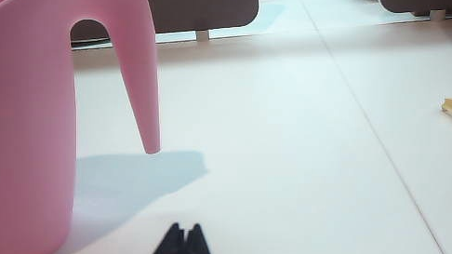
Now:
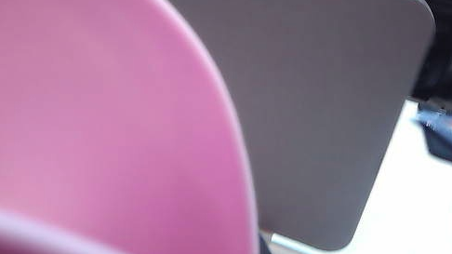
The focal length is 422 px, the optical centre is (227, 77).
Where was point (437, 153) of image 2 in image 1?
out of view
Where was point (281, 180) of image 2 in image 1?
out of view
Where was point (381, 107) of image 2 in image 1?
out of view
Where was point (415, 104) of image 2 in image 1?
out of view
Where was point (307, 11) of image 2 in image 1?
out of view
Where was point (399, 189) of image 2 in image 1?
out of view
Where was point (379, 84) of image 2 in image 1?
out of view
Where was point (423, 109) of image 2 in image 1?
out of view
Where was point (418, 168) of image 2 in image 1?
out of view
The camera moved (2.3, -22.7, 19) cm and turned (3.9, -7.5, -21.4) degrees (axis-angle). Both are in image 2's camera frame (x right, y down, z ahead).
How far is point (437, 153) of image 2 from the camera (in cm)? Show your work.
In image 1: out of view, so can't triangulate
Depth ≈ 91.3 cm
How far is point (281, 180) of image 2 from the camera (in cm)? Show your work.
In image 1: out of view, so can't triangulate
Depth ≈ 51.3 cm
